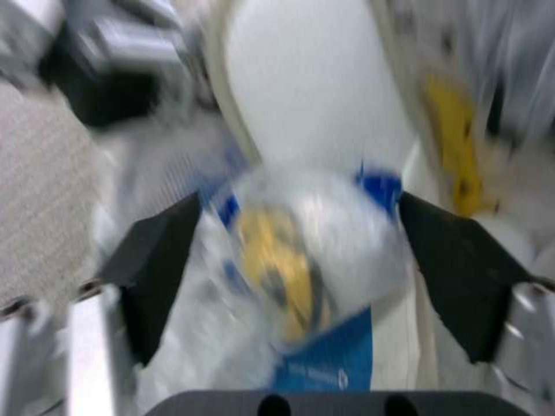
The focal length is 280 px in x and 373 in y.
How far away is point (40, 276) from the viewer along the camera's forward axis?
0.71m

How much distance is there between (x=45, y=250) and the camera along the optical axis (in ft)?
2.42

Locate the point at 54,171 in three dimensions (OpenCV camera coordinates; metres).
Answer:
(-0.686, -0.087, 0.856)

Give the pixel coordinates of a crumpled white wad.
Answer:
[307,260]

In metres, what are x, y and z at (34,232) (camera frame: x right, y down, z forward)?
(-0.673, 0.048, 0.773)

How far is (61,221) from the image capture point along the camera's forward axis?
2.523 ft

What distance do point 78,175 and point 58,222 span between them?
0.12 metres

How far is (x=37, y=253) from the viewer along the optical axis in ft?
2.44

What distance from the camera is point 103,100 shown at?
12.2cm

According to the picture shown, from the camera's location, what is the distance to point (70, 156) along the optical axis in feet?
2.79

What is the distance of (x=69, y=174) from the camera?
2.744ft

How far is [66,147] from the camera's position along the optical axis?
87.5cm
